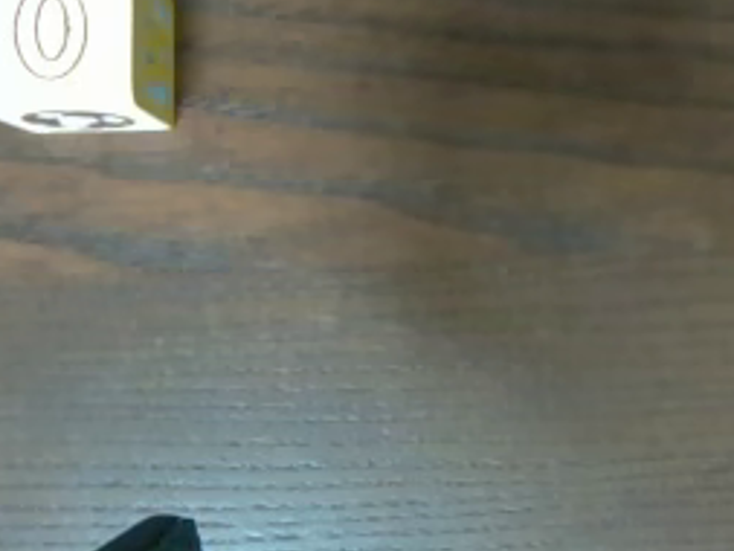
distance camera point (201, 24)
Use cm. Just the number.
21.6
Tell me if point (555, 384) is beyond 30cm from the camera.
No.
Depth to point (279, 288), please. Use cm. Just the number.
21.2
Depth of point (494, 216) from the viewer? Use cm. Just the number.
20.9
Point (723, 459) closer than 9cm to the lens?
No.
